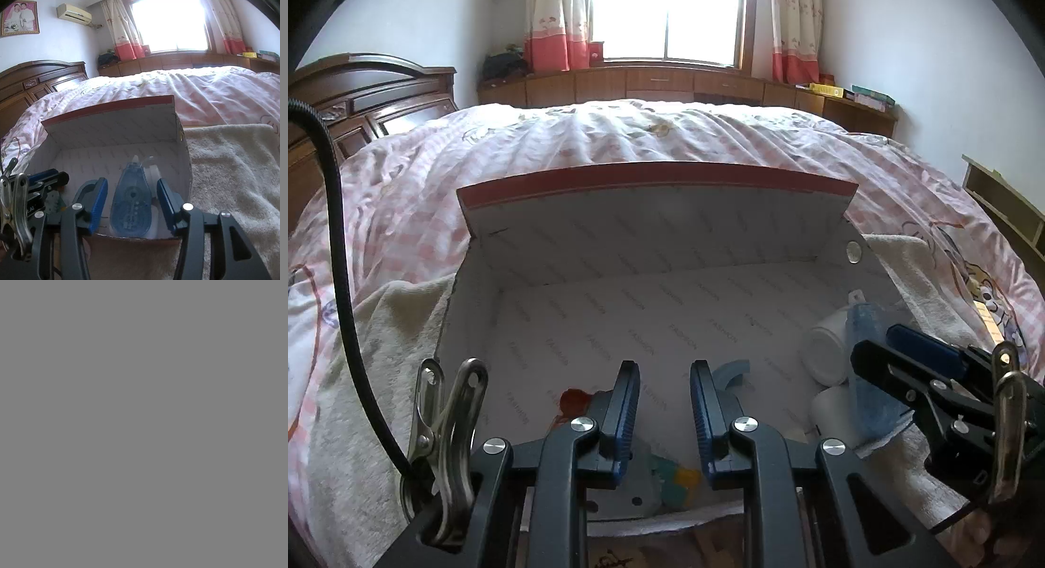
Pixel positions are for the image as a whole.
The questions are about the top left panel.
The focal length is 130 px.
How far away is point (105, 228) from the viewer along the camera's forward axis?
0.425 feet

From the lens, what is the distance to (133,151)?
0.747 feet

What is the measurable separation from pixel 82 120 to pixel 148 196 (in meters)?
0.18

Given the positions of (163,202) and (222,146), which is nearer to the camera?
(163,202)

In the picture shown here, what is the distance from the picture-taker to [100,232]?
0.418 ft

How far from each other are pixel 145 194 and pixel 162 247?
0.228ft

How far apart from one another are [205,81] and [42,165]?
1.775 ft

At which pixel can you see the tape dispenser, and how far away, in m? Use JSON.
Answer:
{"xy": [131, 205], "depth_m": 0.112}

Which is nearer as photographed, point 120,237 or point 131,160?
point 120,237

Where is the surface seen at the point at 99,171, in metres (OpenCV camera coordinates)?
(-0.067, 0.053, 0.209)

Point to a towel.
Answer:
(244, 172)

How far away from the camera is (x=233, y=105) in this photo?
0.25m

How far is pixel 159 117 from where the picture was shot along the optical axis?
0.634 ft

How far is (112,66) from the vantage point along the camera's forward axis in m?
2.08

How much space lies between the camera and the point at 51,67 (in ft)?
3.57

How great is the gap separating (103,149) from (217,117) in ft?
0.81

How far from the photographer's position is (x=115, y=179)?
0.626 ft

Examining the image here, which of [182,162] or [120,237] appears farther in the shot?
[182,162]

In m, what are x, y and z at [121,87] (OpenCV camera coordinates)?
(-0.073, -0.208, 0.489)
